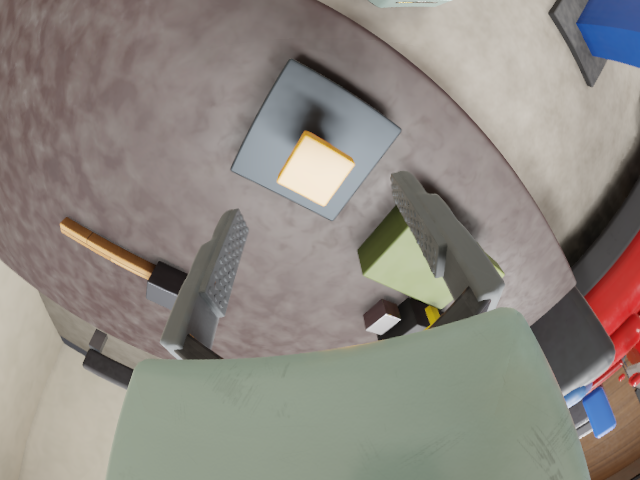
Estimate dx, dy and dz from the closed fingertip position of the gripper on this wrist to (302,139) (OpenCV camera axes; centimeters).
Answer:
(-1.0, -5.1, 3.8)

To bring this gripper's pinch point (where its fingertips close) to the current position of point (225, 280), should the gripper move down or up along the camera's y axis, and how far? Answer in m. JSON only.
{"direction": "down", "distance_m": 0.037}

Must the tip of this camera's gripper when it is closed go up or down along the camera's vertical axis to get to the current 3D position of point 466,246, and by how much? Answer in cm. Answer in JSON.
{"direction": "down", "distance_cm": 2.2}

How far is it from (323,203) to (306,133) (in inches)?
2.25

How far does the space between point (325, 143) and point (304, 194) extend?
4.3 cm

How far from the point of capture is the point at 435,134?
0.275m

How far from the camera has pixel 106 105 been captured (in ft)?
0.724

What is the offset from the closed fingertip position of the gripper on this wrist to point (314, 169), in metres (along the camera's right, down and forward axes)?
(-0.002, -0.032, 0.052)

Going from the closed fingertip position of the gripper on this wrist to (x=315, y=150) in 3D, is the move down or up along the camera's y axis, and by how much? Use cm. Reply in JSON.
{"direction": "up", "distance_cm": 4.4}

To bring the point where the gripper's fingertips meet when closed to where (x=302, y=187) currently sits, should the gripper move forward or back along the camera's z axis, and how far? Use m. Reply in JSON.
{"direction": "forward", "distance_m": 0.060}

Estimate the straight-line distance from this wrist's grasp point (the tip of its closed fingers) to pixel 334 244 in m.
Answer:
0.241

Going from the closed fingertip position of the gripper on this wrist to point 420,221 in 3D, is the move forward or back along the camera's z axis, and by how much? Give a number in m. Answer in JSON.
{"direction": "back", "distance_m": 0.042}

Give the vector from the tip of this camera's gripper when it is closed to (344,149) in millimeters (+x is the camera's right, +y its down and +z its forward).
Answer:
(26, -70, 110)

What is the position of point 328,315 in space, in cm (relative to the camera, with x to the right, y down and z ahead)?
(1.6, 14.3, 47.4)

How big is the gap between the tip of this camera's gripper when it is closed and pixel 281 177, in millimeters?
66

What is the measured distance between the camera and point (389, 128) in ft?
0.756

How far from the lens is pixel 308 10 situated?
18.9 centimetres

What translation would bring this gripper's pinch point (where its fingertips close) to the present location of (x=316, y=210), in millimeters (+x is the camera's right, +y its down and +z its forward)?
(-2, -13, 151)

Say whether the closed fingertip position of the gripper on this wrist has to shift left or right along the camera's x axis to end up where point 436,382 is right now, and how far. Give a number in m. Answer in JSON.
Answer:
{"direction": "right", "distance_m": 0.020}

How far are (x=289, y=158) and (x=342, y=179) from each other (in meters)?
0.043
